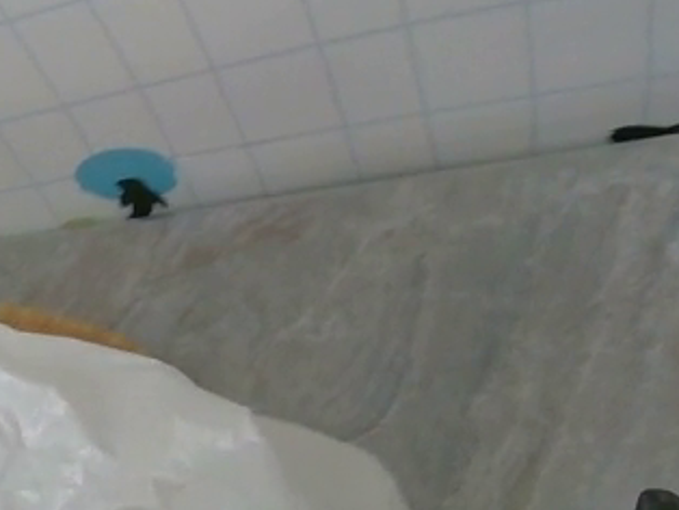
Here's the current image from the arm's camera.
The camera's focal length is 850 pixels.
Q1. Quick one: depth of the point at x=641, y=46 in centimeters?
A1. 56.3 centimeters

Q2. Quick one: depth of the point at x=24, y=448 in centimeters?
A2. 22.3 centimeters

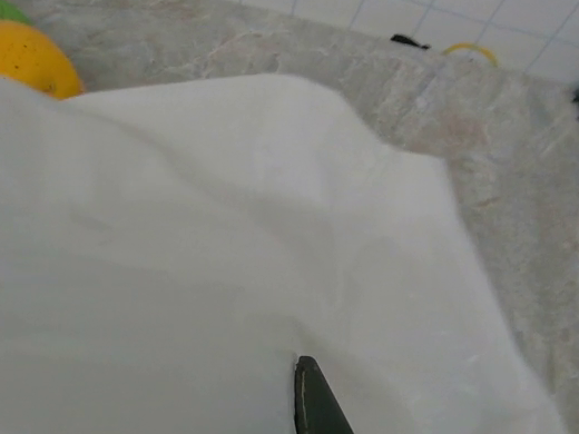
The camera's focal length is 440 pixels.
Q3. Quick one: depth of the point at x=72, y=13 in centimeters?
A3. 41.6 centimeters

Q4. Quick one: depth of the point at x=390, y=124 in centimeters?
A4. 42.6 centimeters

